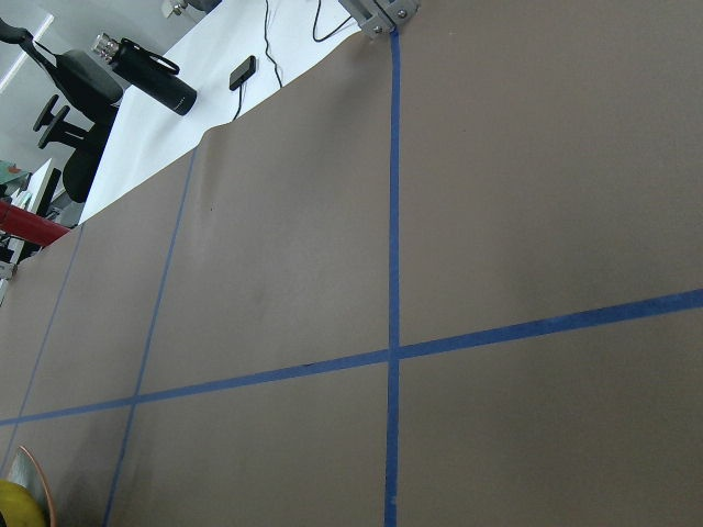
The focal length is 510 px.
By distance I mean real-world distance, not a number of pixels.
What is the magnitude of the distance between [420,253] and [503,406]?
0.467ft

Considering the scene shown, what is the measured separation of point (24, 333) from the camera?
1039 mm

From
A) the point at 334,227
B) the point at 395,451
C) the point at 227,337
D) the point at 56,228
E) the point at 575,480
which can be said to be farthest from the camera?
the point at 56,228

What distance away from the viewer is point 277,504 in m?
0.416

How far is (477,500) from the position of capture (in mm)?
311

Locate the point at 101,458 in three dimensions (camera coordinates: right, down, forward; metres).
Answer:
(-0.316, 0.249, 0.638)

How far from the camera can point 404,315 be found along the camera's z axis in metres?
0.403

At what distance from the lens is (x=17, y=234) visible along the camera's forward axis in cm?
119.4

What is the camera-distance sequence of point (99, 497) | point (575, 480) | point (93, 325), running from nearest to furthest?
point (575, 480) < point (99, 497) < point (93, 325)

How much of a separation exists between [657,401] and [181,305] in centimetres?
53.7

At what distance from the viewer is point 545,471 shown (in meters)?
0.292

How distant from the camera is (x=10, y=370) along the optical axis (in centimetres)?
101.5

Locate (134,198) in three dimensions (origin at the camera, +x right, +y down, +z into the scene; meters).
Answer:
(-0.389, -0.114, 0.907)

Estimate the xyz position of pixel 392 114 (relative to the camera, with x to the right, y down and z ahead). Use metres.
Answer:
(0.041, -0.147, 0.507)

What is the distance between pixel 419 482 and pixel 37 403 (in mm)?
772

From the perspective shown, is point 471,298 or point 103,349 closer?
point 471,298

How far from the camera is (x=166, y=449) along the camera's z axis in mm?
551

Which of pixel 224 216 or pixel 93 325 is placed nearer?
pixel 224 216

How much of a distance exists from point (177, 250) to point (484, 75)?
475 mm

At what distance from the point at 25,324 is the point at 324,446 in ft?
3.036

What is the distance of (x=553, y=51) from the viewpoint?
0.402 metres

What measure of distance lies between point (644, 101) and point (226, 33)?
111.4cm
